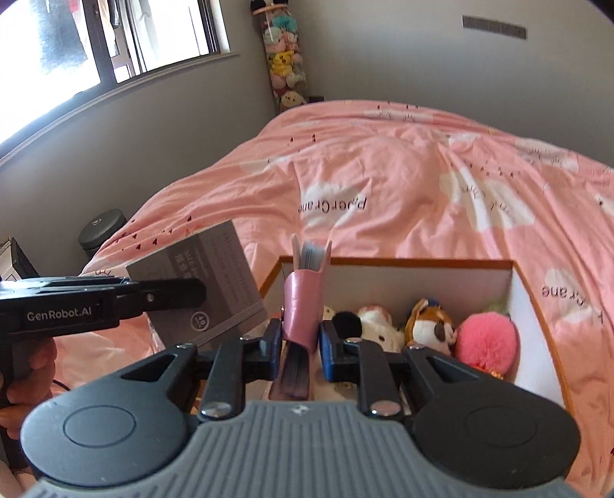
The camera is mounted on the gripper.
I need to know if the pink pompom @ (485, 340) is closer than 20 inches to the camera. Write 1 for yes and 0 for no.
1

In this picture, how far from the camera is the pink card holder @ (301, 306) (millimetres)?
134 millimetres

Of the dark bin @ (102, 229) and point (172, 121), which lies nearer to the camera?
the dark bin @ (102, 229)

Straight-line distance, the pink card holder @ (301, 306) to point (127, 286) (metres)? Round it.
0.09 metres

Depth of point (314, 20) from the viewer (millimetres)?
1564 millimetres

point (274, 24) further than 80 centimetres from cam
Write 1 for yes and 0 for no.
1

